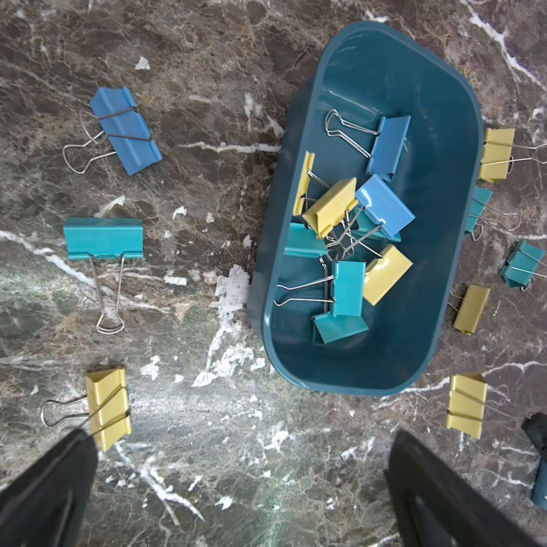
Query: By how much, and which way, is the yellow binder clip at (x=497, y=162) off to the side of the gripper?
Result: Right: 27.9 centimetres.
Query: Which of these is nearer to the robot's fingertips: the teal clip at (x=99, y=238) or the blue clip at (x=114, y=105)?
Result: The teal clip.
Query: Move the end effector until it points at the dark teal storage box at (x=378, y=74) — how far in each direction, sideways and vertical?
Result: Right: 11.3 centimetres and up: 11.0 centimetres.
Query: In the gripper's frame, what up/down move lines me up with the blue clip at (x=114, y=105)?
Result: Up: 8.9 centimetres.
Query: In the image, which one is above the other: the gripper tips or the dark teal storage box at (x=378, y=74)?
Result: The dark teal storage box at (x=378, y=74).
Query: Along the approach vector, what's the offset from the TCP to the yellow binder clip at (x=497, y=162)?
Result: 28.3 centimetres.
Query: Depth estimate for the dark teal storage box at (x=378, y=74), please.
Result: 24.8 centimetres.
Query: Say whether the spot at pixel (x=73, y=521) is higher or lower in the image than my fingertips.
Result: Lower.
